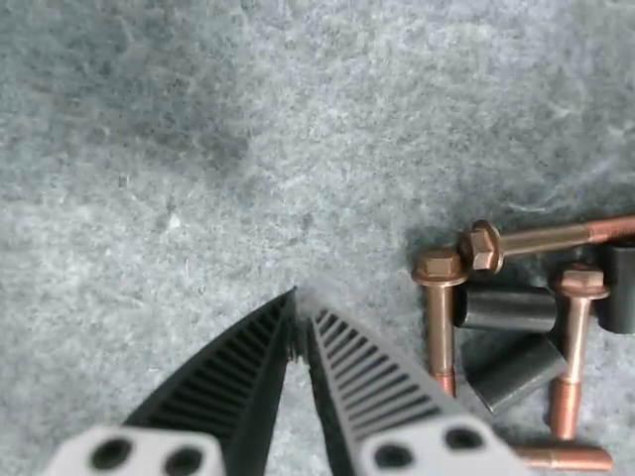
- Camera distance of the spot at [209, 266] in mm? Roughly is fine. Number only.
= 169
- Estimate the distance between the camera and the spot at [17, 375]. Report lengths in mm. Roughly is fine. Number only.
= 172
- From the camera, how far is the spot at [604, 218] in mm? Roughly is fine. Number only.
= 172
